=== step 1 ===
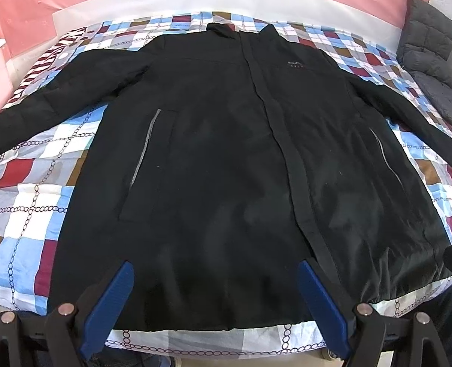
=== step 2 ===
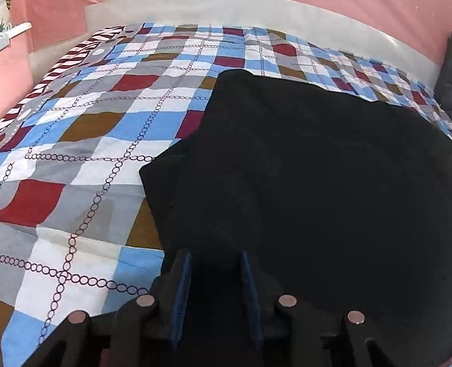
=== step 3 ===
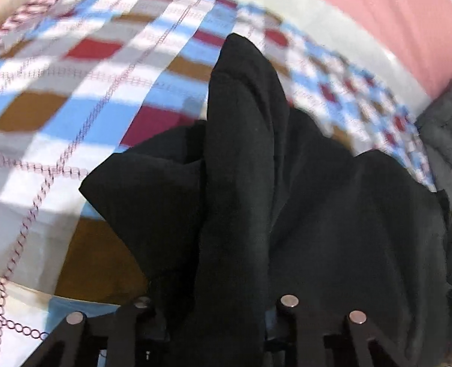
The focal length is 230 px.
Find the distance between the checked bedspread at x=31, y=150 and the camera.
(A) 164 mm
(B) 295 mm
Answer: (A)
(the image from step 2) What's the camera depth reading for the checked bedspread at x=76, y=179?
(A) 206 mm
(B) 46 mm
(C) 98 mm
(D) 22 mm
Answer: (A)
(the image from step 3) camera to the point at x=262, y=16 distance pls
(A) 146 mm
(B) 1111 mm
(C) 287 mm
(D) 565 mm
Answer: (D)
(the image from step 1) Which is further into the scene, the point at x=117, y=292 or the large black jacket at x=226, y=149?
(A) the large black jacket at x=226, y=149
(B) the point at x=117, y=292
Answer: (A)
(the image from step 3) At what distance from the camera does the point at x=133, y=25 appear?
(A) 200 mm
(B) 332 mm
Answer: (B)
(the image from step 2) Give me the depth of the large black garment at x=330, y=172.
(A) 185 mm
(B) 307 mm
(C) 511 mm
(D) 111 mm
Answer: (A)
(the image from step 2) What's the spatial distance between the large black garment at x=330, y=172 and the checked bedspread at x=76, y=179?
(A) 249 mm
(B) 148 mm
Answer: (A)
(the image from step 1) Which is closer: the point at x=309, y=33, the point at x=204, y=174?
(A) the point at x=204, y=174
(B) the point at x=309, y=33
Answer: (A)
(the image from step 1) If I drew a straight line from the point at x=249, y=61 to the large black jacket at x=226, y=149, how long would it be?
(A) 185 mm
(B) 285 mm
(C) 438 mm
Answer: (B)
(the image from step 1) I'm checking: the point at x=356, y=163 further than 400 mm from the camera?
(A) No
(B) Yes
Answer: (A)
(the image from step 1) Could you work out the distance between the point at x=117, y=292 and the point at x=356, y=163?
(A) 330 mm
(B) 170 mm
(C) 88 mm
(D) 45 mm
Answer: (A)
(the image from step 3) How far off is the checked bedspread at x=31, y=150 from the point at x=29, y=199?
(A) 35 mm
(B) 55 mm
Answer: (B)
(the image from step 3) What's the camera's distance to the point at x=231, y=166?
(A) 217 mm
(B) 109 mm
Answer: (B)
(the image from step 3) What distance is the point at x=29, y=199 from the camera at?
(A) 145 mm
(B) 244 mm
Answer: (A)
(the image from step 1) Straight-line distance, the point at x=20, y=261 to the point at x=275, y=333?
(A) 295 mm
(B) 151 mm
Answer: (A)
